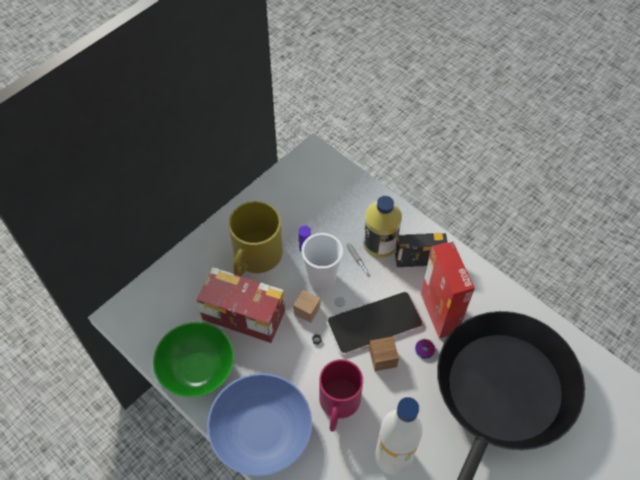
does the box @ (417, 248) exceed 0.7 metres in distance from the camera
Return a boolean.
true

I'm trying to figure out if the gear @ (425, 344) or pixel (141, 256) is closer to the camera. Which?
It's the gear @ (425, 344).

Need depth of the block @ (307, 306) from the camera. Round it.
1.3 metres or so.

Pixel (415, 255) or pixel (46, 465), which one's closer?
Closer: pixel (415, 255)

